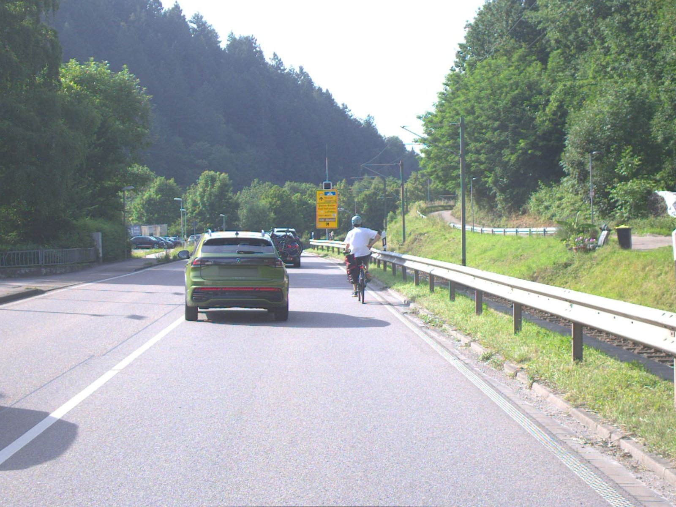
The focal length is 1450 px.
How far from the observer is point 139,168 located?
2824 inches

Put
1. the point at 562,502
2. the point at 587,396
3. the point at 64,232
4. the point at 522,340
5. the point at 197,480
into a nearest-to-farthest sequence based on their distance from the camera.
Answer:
the point at 562,502
the point at 197,480
the point at 587,396
the point at 522,340
the point at 64,232

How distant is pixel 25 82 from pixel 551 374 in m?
39.9

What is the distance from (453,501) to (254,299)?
14.7m

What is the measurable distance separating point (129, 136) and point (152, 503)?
204 ft

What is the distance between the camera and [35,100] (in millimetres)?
51371

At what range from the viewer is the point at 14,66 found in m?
50.3

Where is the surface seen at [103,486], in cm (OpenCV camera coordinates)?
(-138, 137, 854)

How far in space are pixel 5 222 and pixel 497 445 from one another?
4431 cm

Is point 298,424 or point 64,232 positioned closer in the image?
point 298,424

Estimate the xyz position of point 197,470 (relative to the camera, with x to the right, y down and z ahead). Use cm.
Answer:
(-89, 137, 921)

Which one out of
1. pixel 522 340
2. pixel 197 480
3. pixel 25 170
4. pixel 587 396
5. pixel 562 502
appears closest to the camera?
pixel 562 502

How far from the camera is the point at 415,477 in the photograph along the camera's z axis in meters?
8.77

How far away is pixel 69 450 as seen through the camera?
392 inches

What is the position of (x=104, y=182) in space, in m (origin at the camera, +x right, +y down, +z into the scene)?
(-10.61, -3.20, 65.54)

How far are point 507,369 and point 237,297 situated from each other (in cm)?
768

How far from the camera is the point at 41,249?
5033cm

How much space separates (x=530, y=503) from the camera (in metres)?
8.18

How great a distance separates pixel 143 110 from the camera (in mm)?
72209

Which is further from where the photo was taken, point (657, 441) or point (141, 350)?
point (141, 350)

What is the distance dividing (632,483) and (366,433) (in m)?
2.63

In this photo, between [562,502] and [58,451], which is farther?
[58,451]

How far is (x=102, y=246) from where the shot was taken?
55.6 metres
